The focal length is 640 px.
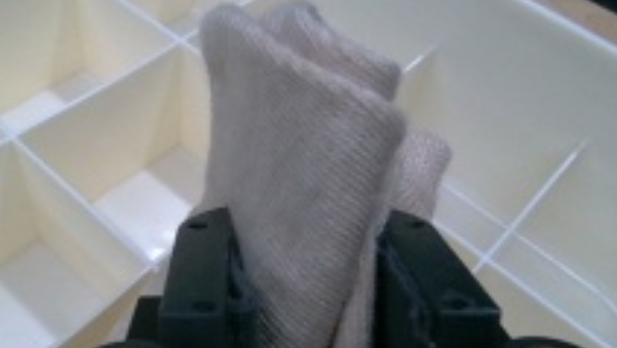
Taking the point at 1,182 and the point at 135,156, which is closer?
the point at 1,182

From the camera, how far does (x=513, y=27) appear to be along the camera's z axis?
20.7 centimetres

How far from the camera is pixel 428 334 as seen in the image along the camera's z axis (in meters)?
0.072

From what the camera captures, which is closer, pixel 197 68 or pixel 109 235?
pixel 109 235

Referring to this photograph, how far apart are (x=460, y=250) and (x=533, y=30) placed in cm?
7.4

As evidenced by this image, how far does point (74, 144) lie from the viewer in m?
0.188

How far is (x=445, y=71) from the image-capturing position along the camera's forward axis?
22.4cm

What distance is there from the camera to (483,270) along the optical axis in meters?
0.172

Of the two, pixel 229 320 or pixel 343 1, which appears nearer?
pixel 229 320

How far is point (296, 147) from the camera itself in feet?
0.287

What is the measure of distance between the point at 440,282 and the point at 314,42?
3.8 centimetres

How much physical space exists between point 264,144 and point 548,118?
0.144m

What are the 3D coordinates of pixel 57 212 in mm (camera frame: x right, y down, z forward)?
(-72, 11, 176)

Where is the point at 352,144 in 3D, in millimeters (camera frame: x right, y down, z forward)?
(5, -4, 84)

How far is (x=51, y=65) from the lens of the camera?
0.237 m

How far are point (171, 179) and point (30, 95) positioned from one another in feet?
0.221

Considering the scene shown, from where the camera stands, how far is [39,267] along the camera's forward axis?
0.192 metres

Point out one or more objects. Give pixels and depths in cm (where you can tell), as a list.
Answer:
- cloth [317, 203]: 8.4 cm
- dividers [68, 174]
